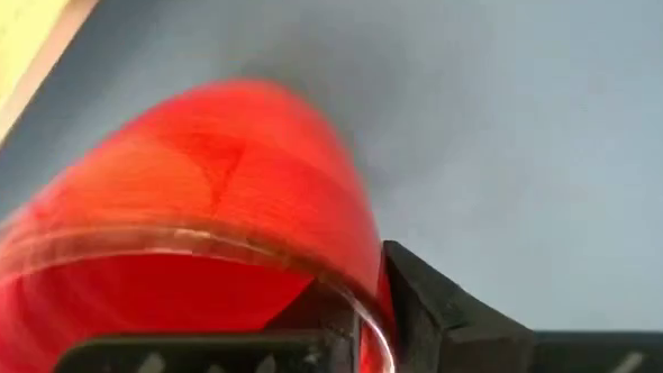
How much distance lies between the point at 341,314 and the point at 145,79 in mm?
142

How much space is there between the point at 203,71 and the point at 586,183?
17.5 centimetres

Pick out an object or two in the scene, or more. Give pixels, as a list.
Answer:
- red mug (201, 189)

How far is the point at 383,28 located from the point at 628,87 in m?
0.102

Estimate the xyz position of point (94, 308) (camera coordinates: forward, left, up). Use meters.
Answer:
(0.106, 0.069, -0.036)

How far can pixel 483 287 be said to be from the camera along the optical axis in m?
0.184

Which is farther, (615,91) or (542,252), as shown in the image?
(542,252)

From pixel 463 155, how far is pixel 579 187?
2.17 inches

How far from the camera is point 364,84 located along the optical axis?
0.497ft

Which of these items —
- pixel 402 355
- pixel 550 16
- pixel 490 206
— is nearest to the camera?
pixel 402 355

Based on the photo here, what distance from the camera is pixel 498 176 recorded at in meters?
0.162

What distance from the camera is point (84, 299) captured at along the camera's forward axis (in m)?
0.104

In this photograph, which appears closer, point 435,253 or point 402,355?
point 402,355

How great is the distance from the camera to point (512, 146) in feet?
0.512

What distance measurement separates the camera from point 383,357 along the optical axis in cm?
8.4

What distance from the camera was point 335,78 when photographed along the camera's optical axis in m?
0.152

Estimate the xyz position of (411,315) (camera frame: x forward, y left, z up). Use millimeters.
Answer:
(72, -16, -26)

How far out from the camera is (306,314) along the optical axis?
0.063 metres
